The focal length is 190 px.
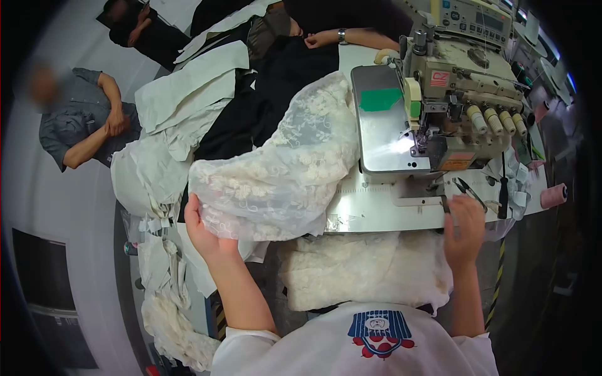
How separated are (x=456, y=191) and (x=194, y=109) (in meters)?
0.71

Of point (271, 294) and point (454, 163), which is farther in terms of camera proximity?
point (271, 294)

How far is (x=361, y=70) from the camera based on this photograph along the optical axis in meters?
0.30

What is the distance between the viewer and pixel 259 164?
26.6cm

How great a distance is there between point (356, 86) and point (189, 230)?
35.9 cm

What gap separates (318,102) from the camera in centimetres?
36.2

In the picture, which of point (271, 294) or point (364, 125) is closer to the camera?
point (364, 125)

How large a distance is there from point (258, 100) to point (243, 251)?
14.71 inches

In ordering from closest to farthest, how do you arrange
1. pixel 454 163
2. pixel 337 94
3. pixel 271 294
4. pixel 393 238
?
pixel 454 163, pixel 337 94, pixel 393 238, pixel 271 294

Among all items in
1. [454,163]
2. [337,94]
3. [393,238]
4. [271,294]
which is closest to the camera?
[454,163]

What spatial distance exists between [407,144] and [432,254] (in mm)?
291

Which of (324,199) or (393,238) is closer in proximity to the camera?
(324,199)

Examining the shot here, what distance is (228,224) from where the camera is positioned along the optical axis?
0.27m

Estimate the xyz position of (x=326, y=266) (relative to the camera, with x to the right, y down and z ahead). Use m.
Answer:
(0.070, 0.182, 0.410)

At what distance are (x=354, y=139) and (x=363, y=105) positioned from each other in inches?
2.52

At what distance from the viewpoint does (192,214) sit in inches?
9.61

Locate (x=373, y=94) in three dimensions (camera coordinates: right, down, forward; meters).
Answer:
(0.135, -0.161, 0.288)

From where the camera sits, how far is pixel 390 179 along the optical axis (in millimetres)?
341

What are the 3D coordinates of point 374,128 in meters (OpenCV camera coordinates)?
(0.126, -0.094, 0.278)

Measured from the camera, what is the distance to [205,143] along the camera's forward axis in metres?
0.46

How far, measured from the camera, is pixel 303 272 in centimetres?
41.7

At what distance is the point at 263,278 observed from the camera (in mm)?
1152

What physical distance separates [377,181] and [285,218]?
7.52 inches
